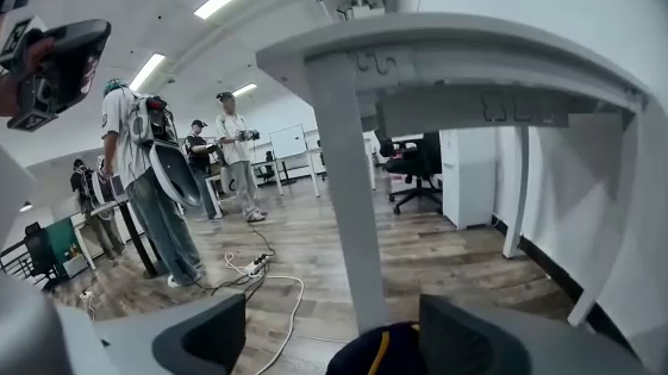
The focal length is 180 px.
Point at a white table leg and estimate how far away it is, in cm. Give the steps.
Pixel: (348, 204)
Opposite edges: (330, 197), (371, 189)
Span in the image = √((371 − 330)² + (197 − 189)²) = 42 px
Physical span ≈ 5.0 cm
Depth = focal length × physical span ÷ span in the image = 180 × 5.0 ÷ 42 = 21.4 cm
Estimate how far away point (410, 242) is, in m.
1.079
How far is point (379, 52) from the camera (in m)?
0.149
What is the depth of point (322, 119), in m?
0.184
